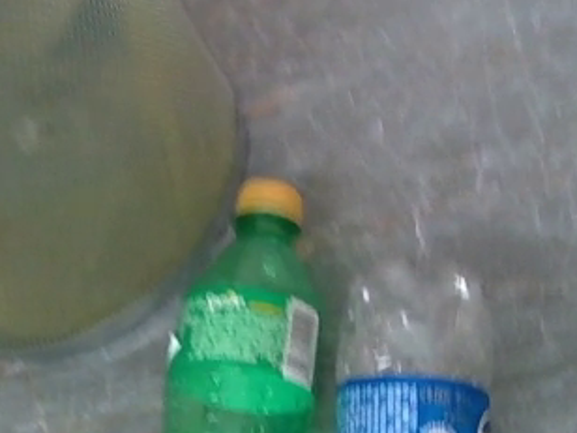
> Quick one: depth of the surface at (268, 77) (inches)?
Looks like 16.9 inches.
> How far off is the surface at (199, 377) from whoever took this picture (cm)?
Depth: 28.3 centimetres.
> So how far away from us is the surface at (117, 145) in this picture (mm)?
Somewhere near 301 millimetres.
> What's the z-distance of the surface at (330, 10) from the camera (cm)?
I'd say 44.1 centimetres.
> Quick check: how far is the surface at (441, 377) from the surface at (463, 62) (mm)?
Straight line: 193 millimetres.
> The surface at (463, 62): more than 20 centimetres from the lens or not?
Yes.
